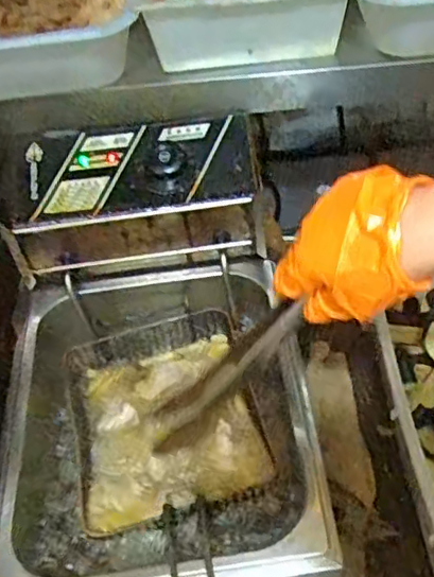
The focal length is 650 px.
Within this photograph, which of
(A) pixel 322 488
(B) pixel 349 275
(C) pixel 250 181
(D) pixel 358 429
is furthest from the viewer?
(D) pixel 358 429

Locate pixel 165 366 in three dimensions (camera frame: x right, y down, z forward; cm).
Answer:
(-5.7, 8.6, 73.6)

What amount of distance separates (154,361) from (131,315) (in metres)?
0.058

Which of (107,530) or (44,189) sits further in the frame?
(44,189)

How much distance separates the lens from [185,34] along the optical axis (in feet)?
2.264

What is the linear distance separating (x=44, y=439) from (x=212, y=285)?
0.239 meters

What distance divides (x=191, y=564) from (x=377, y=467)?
282 millimetres

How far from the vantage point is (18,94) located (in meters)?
0.705

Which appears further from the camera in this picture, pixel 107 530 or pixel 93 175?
pixel 93 175

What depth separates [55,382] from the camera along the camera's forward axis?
0.734 metres

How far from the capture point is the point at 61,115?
743 millimetres

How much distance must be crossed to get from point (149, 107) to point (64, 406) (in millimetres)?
342

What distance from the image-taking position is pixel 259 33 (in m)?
0.694

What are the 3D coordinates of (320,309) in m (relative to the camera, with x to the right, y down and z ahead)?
(0.077, 0.015, 0.478)

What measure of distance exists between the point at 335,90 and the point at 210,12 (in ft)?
0.533

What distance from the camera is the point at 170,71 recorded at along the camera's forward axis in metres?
0.724

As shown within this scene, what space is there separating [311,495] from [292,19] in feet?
1.548

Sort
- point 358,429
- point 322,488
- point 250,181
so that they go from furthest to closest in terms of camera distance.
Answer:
point 358,429
point 250,181
point 322,488

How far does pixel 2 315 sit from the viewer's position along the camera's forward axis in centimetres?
73.2

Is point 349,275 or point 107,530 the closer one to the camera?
point 349,275

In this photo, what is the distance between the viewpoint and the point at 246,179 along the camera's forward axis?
67.9cm

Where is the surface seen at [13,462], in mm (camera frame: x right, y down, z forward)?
(-177, 152, 587)

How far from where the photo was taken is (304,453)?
0.577 meters
